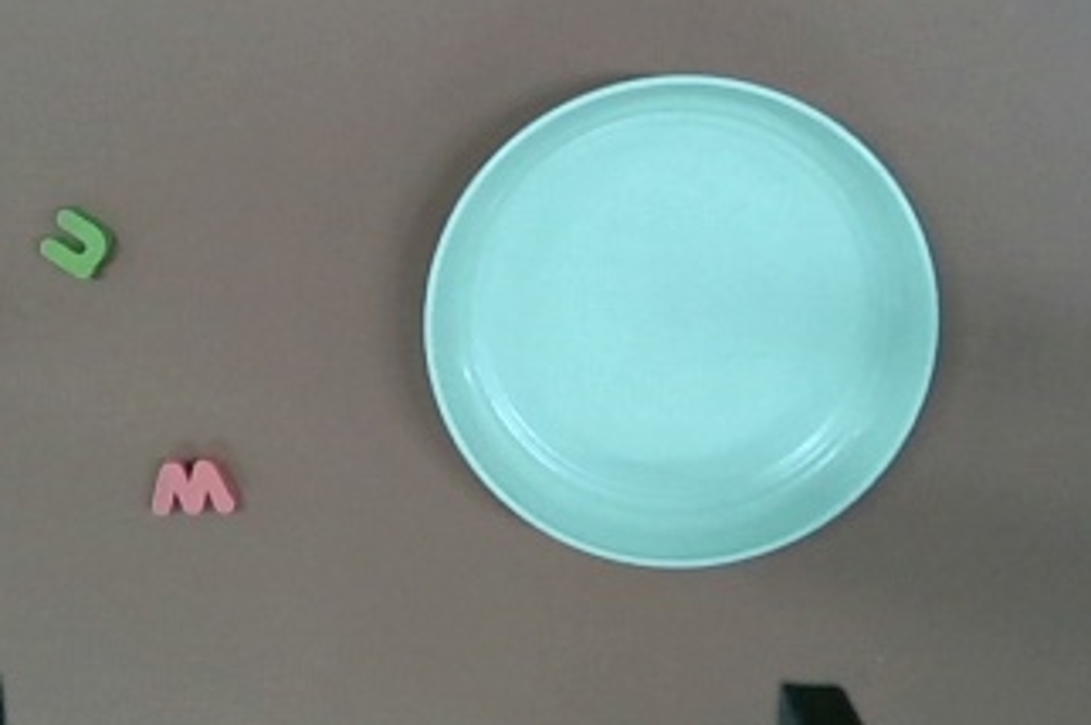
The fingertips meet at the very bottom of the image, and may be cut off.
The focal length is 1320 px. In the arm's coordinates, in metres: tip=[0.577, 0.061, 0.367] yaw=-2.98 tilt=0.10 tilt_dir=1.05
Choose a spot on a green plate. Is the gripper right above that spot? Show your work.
Green plate: pixel (682, 320)
Where the gripper would land: (508, 214)
Gap right in the image ≈ 0.070 m
Gap up in the image ≈ -0.044 m
Image right, in the arm's axes = (cos(yaw), sin(yaw)) = (cos(-2.98), sin(-2.98)) = (-0.987, -0.161)
Image up, in the arm's axes = (-sin(yaw), cos(yaw)) = (0.161, -0.987)
Move = gap right · image right + gap up · image up = 0.070 · (-0.987, -0.161) + (-0.044) · (0.161, -0.987) = (-0.076, 0.032) m
Goal = tip + move = (0.577, 0.061) + (-0.076, 0.032) = (0.501, 0.093) m
Distance to move = √((-0.076)² + 0.032²) = 0.082 m
Lined up (within 0.02 m)? 0.082 ≥ 0.02, so no
